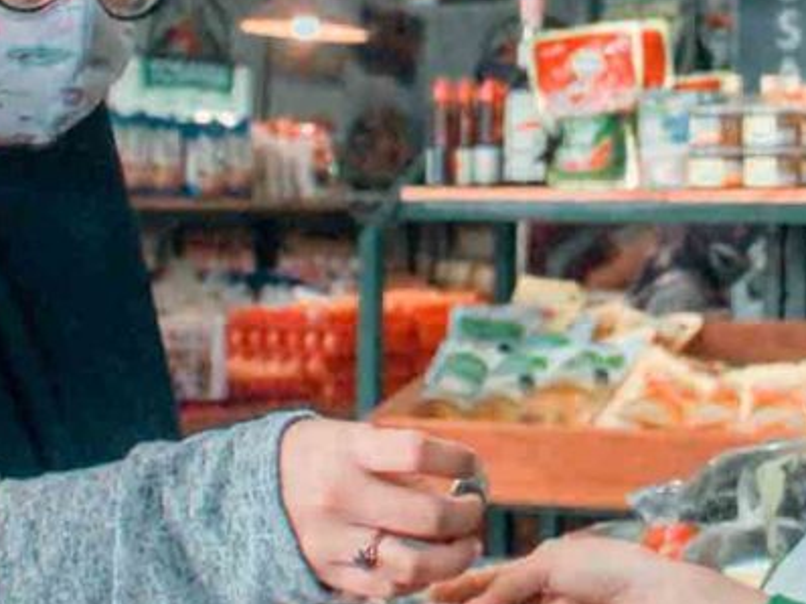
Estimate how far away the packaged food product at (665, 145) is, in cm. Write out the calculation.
Edge pixels: (668, 89), (656, 188)
Physical span ≈ 20.9 cm
Span in the image = √((668 - 656)² + (188 - 89)²) = 100 px
Focal length ≈ 1990 px
Depth = focal length · physical span / span in the image = 1990 · 20.9 / 100 = 415.9 cm
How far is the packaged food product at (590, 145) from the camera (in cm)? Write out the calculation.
Edge pixels: (546, 149), (635, 149)
Physical span ≈ 19.0 cm
Span in the image = 635 - 546 = 89 px
Depth = focal length · physical span / span in the image = 1990 · 19.0 / 89 = 424.8 cm
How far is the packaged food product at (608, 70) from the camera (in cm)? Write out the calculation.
Edge pixels: (528, 77), (671, 57)
Physical span ≈ 31.4 cm
Span in the image = √((671 - 528)² + (77 - 57)²) = 144 px
Depth = focal length · physical span / span in the image = 1990 · 31.4 / 144 = 433.9 cm
